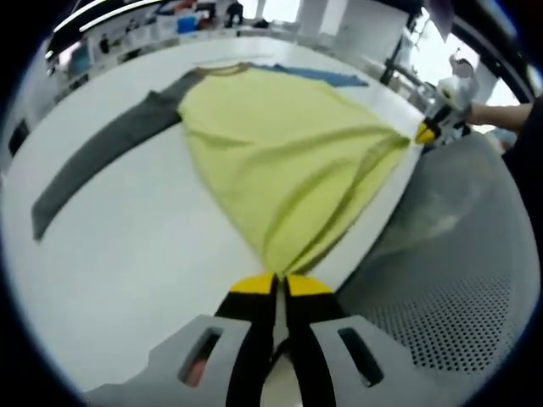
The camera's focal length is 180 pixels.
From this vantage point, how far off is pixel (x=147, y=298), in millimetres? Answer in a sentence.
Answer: Measured from the camera, pixel (x=147, y=298) is 91 millimetres away.
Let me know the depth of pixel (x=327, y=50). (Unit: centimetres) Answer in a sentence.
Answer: From the lens, pixel (x=327, y=50) is about 240.9 centimetres away.
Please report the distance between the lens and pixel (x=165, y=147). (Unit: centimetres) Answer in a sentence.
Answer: From the viewpoint of this photo, pixel (x=165, y=147) is 17.3 centimetres away.
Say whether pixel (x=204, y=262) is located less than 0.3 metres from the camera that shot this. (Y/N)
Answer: Y.
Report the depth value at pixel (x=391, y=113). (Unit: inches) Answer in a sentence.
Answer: Pixel (x=391, y=113) is at a depth of 14.9 inches.
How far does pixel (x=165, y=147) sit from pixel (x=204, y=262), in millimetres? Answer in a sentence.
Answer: Measured in 3D, the distance from pixel (x=204, y=262) to pixel (x=165, y=147) is 142 millimetres.
